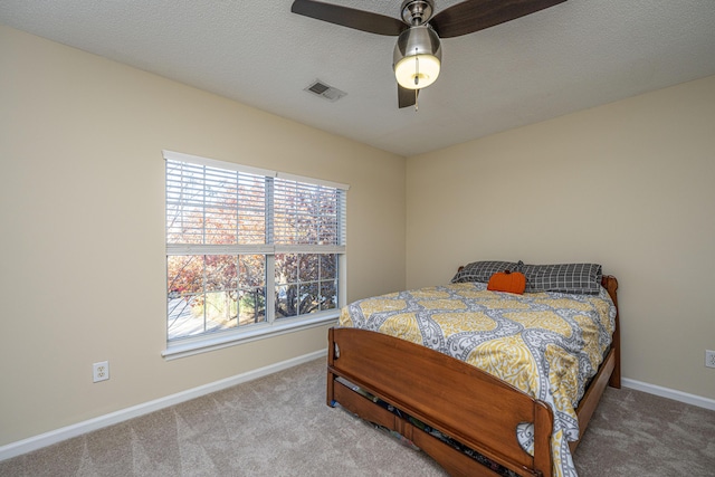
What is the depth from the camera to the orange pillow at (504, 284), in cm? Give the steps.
Edge pixels: (488, 281), (526, 286)
Physical size parallel to the image plane ≈ 33.2 cm
Size in pixels = √((526 - 488)² + (286 - 281)²) = 38 px
Focal length ≈ 300 px
Distance = focal length × physical size / size in pixels = 300 × 33.2 / 38 = 262.1 cm
